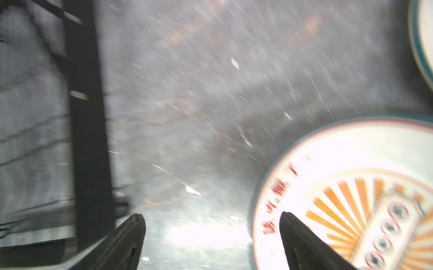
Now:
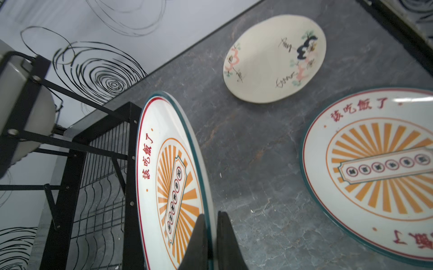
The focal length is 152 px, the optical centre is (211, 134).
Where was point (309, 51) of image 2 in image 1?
out of view
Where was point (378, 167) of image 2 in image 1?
out of view
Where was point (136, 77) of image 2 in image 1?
out of view
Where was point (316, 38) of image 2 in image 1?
out of view
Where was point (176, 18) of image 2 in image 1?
out of view
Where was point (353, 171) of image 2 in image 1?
out of view
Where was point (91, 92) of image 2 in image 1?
out of view
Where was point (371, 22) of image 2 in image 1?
out of view
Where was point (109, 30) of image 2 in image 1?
out of view
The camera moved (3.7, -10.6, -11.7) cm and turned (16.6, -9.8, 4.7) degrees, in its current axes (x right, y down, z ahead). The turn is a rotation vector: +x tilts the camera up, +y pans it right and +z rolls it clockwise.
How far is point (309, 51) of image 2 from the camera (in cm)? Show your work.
In image 1: out of view, so can't triangulate
Estimated depth ≈ 28.5 cm
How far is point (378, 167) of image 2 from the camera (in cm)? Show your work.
In image 1: out of view, so can't triangulate
Estimated depth ≈ 20.1 cm
